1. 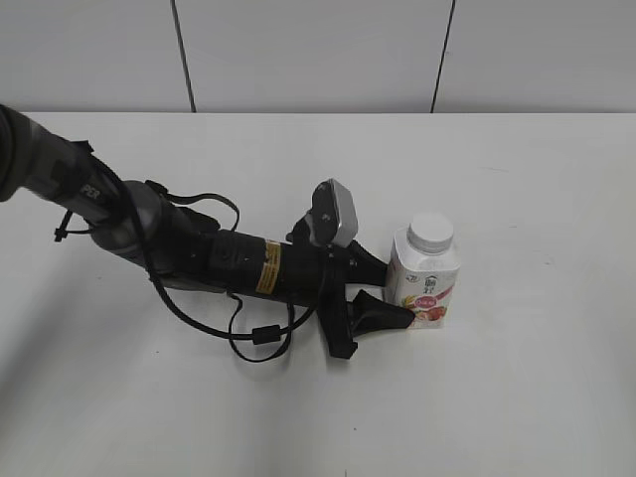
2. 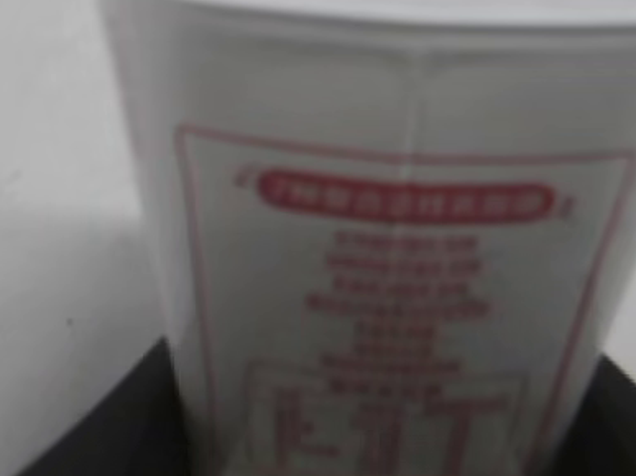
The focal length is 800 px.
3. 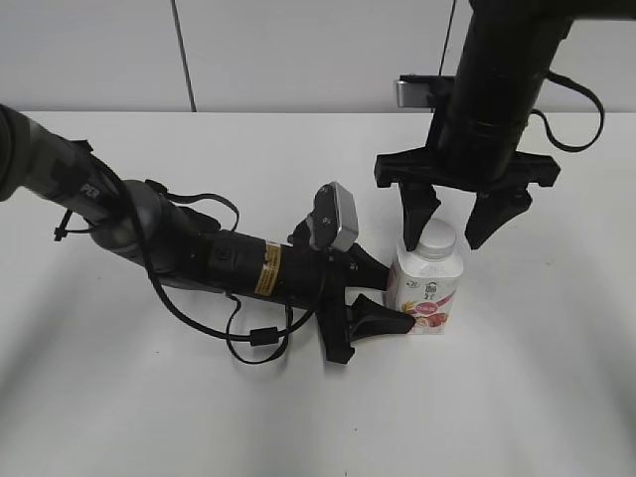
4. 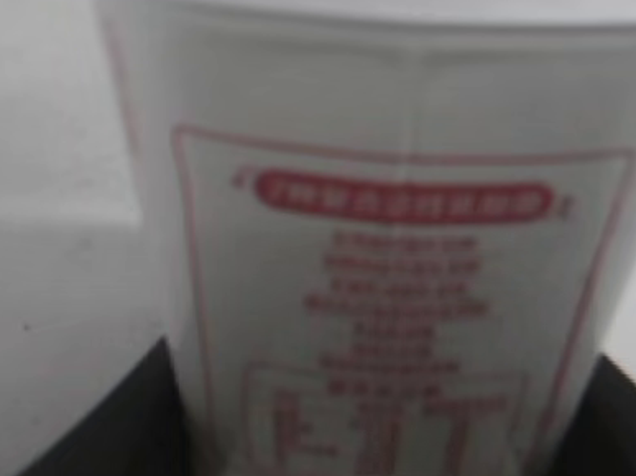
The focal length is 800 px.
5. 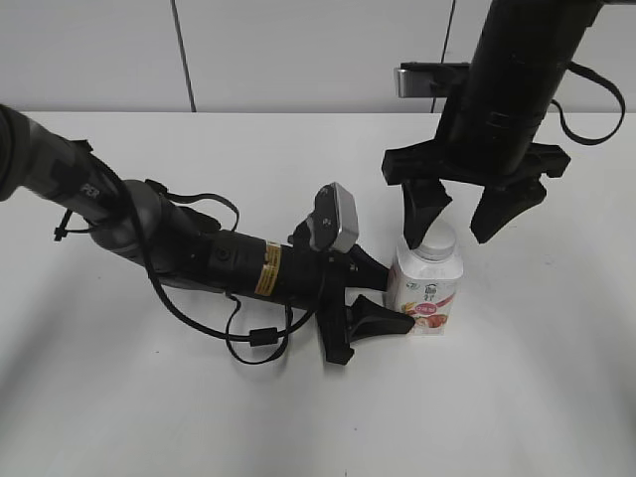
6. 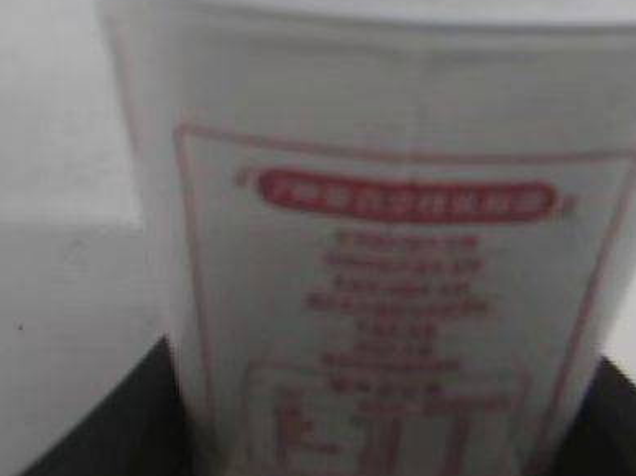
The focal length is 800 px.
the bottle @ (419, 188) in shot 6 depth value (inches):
2.8
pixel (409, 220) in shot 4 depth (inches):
2.9
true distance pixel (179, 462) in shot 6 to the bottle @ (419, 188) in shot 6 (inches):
1.6
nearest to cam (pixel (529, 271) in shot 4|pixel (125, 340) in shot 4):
pixel (529, 271) in shot 4
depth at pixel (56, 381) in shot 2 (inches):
5.0
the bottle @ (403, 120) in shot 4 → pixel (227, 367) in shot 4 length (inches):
1.4
